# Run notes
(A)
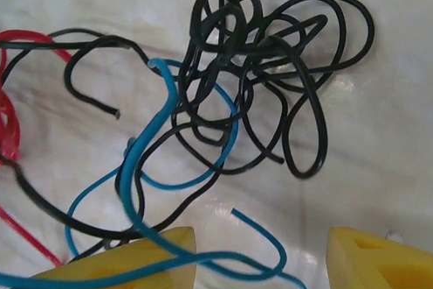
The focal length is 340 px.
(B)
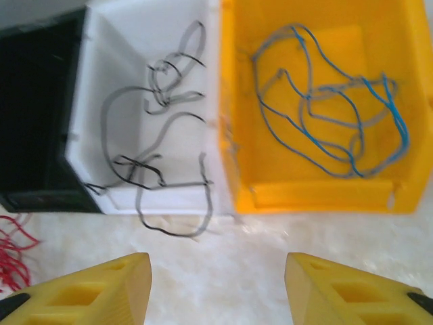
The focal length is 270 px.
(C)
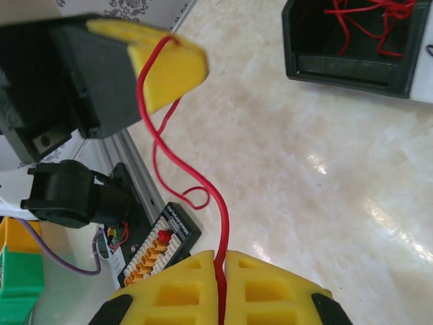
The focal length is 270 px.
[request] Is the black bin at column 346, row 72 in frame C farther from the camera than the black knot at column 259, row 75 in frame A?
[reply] yes
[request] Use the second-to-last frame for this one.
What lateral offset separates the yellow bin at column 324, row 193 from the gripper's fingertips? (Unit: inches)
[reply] 2.9 inches to the right
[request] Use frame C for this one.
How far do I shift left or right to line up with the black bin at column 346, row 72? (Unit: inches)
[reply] 4.6 inches to the right
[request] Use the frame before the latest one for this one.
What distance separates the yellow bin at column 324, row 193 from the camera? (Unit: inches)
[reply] 7.0 inches
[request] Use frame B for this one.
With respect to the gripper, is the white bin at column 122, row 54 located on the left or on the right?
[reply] left
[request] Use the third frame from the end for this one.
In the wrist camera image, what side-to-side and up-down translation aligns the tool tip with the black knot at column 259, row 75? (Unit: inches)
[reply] 0.0 inches to the left, then 1.4 inches up
